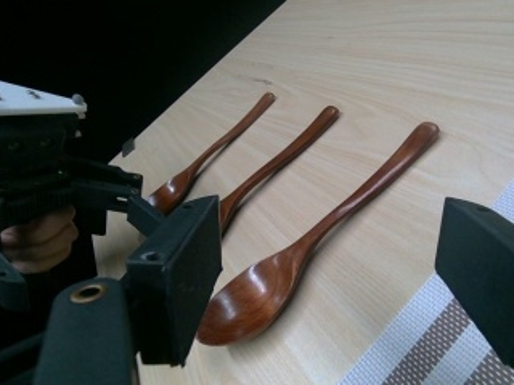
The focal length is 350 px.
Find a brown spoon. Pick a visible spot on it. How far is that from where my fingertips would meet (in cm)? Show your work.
Where the fingertips would meet: at (322, 212), depth: about 11.2 cm
Brown spoon: at (244, 308), depth: about 19.2 cm
Ahead = object depth - fingertip depth = 19.2 - 11.2 = 8.0 cm
Right of the fingertips: about -3.6 cm
Down from the fingertips: about 5.8 cm
Straight-line distance = sqrt(ahead^2 + right^2 + down^2) = sqrt(8.0^2 + (-3.6)^2 + 5.8^2) = 10.5 cm
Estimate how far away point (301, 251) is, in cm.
19.8
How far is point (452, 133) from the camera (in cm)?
20.9
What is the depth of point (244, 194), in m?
0.272
